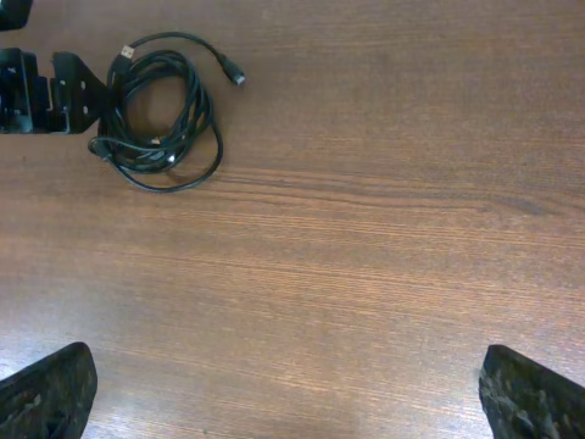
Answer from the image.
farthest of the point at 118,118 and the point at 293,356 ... The point at 118,118.
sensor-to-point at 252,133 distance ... 0.434 m.
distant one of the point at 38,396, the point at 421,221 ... The point at 421,221.
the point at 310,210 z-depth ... 0.403 m.
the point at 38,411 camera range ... 0.074 m.
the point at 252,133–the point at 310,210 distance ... 0.109 m.
